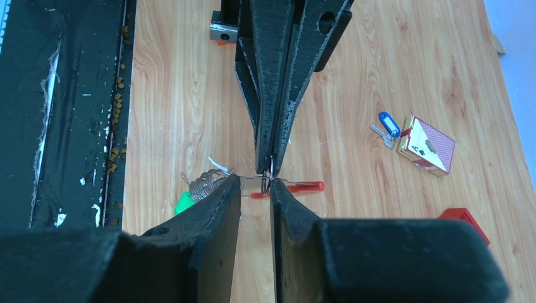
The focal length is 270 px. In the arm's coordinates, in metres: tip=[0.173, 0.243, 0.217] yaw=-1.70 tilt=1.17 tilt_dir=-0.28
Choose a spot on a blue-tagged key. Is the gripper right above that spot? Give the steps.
Blue-tagged key: at (387, 121)
Where the gripper would land: (209, 205)
Error right in the picture ≈ 0.279 m
Error up in the picture ≈ 0.139 m
Picture right, in the arm's axes = (cos(yaw), sin(yaw)) = (cos(-1.70), sin(-1.70)) = (-0.129, -0.992)
Picture up, in the arm's axes = (-sin(yaw), cos(yaw)) = (0.992, -0.129)
Move = error right · picture right + error up · picture up = 0.279 · (-0.129, -0.992) + 0.139 · (0.992, -0.129) = (0.102, -0.295) m
Target = tip + move = (0.173, 0.243) + (0.102, -0.295) = (0.275, -0.052) m
Length of the move = √(0.102² + (-0.295)²) = 0.312 m
Lined up (within 0.02 m)? 0.312 ≥ 0.02, so no
